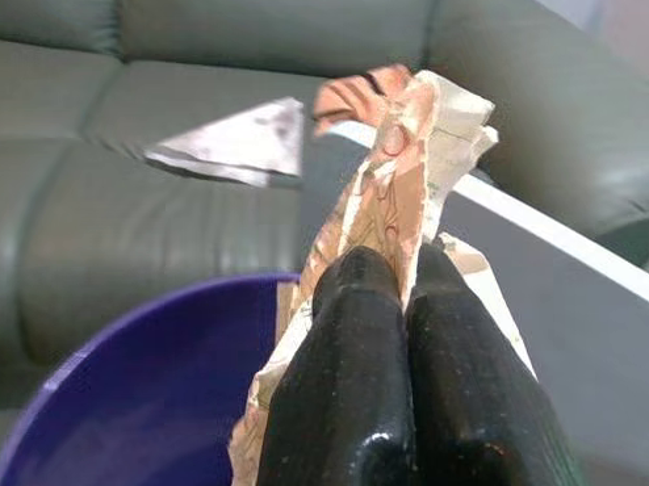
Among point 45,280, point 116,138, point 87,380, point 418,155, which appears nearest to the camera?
point 418,155

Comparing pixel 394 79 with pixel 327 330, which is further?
pixel 394 79

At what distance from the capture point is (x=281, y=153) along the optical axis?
73.3 centimetres

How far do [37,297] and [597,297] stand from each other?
516 mm

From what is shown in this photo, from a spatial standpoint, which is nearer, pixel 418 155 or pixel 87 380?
pixel 418 155

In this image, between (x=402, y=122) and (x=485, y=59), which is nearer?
(x=402, y=122)

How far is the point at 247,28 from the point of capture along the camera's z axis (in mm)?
859

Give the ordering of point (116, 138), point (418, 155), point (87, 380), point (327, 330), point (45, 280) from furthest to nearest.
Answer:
point (116, 138) → point (45, 280) → point (87, 380) → point (418, 155) → point (327, 330)

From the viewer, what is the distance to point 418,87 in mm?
107

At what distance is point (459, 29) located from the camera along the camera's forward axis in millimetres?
858

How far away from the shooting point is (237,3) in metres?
0.844

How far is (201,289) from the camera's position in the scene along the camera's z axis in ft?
1.116

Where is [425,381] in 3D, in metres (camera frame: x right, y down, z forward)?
(0.012, 0.016, 0.063)

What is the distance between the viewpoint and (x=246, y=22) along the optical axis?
855mm

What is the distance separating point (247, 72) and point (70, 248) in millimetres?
449

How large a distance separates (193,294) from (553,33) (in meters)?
0.709

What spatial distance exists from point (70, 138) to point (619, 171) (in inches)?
26.33

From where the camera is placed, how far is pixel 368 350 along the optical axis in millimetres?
61

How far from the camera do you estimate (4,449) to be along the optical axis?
0.862 ft

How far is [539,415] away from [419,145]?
54 mm

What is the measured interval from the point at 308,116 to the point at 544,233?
1.663 feet

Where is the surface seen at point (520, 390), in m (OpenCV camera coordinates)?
(0.022, 0.017, 0.059)

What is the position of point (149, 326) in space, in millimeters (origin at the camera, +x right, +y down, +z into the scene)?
(-107, 51, 330)
